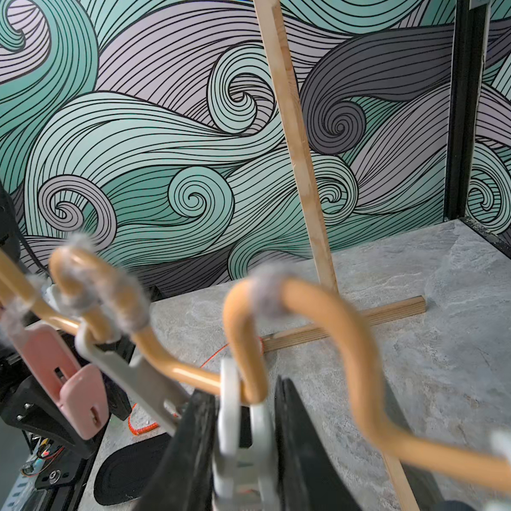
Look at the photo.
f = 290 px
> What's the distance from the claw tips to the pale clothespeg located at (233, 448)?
0.8 in
